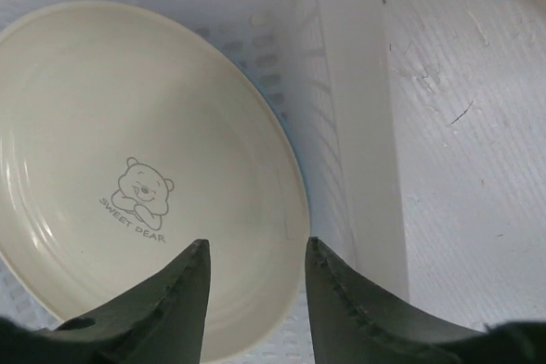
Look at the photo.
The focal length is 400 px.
**Question:** Fingertips: closer than 0.3 meters to the white basket at (292, 23)?
(A) Yes (B) No
**Answer:** A

**Question:** If I wanted my jaws lined up with the cream plate at (128, 156), how far would I slide sideways?
(A) left: 0.07 meters (B) right: 0.07 meters
**Answer:** A

**Question:** What's the remaining forward stroke to the cream plate at (128, 156)?
(A) 0.04 meters (B) 0.08 meters
**Answer:** B

